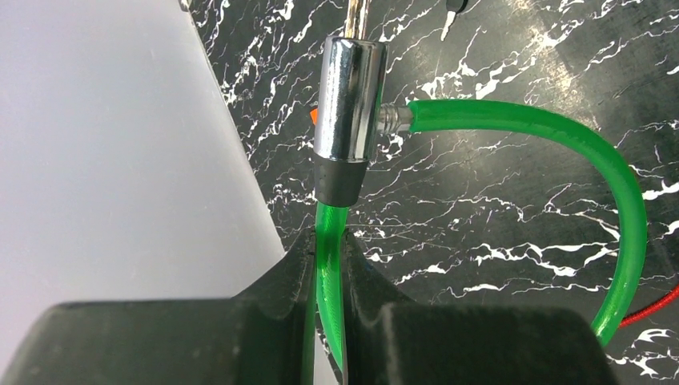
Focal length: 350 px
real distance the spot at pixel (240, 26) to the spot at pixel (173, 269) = 49 centimeters.
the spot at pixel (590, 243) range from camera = 35 centimeters.
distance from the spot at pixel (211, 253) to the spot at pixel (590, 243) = 61 centimeters.
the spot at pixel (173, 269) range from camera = 64 centimeters.
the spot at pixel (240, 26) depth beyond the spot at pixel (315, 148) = 56 centimeters.
